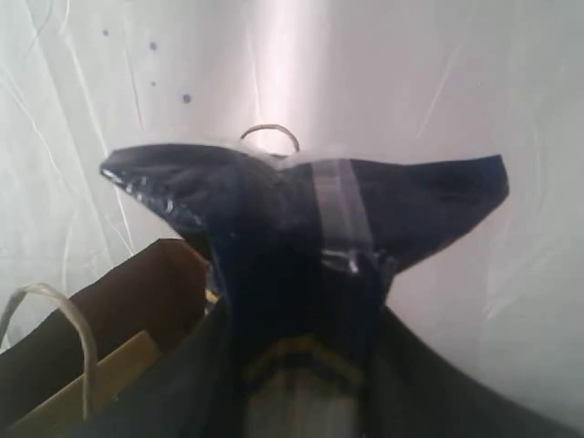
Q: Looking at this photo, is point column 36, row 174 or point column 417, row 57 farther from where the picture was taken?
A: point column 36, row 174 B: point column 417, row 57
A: A
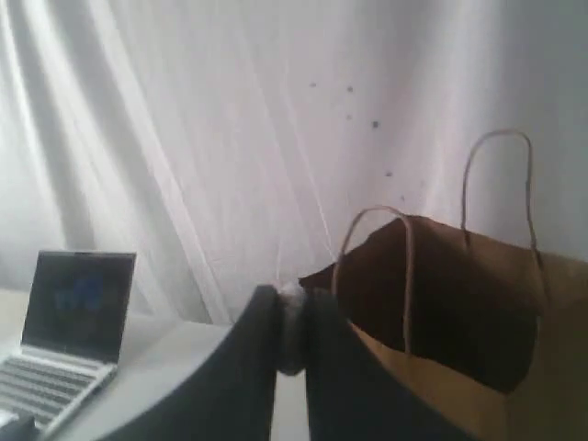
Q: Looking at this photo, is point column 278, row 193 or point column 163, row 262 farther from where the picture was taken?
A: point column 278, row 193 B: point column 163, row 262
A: B
